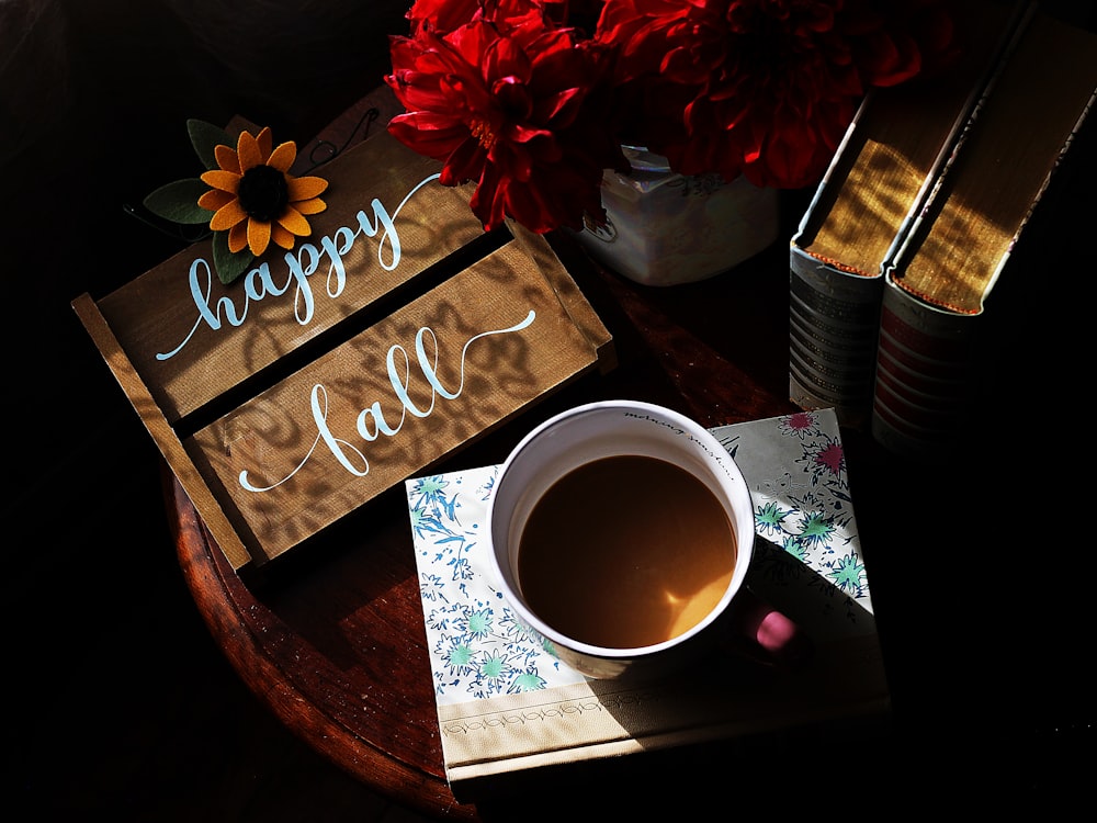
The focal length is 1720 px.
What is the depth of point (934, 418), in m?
0.624
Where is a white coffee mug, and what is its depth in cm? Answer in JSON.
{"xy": [629, 540], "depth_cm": 63.6}
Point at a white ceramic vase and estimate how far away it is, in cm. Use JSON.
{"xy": [679, 222], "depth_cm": 66.4}
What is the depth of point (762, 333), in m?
0.709
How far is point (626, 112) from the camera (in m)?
0.593
